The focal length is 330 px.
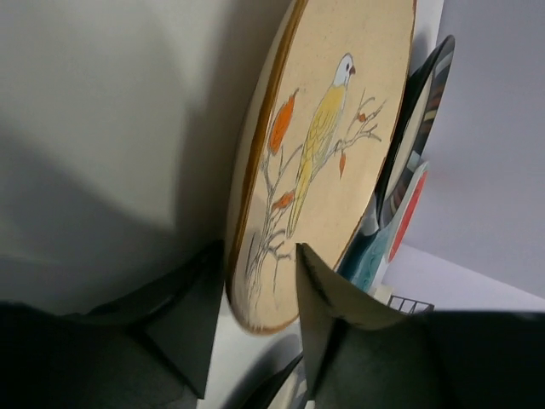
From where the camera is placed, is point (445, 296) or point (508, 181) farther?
point (445, 296)

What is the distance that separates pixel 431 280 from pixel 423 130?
29.11 inches

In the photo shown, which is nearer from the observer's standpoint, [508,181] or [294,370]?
[294,370]

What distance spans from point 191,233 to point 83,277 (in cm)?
4.3

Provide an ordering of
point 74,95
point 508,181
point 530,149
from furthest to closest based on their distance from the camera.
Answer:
point 508,181
point 530,149
point 74,95

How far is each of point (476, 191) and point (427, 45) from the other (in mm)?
421

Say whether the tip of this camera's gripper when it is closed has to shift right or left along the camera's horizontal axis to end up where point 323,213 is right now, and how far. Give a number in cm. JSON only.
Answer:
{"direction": "right", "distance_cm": 4.1}

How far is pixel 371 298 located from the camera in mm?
84

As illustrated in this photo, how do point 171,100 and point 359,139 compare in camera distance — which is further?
point 359,139

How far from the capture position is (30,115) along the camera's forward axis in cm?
6.7

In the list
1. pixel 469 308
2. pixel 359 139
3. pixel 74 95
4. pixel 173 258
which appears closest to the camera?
pixel 74 95

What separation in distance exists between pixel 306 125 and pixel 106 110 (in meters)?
0.10

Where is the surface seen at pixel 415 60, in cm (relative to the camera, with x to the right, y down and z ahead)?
(15.2, -15.3, 34.6)

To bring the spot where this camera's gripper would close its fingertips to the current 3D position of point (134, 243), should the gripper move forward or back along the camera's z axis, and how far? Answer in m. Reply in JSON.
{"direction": "back", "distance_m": 0.044}

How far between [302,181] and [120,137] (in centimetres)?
10.8

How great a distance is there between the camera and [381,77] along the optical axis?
8.67 inches

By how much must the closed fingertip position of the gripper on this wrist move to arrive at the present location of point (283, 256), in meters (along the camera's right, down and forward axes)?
(0.013, 0.011, 0.040)

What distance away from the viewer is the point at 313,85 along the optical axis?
15.2cm

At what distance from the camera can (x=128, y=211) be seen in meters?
0.10

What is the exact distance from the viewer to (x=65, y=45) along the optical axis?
68 millimetres

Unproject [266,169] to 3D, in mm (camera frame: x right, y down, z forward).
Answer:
(-2, -15, 141)

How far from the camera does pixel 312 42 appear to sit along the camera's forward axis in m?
0.14

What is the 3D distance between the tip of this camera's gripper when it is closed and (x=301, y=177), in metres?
0.05

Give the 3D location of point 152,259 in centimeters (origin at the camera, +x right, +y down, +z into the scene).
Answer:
(-4.1, 1.8, 11.5)

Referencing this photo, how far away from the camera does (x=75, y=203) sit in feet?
0.27

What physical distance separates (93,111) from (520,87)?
1.747 ft

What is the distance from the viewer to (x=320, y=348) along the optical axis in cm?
6.5
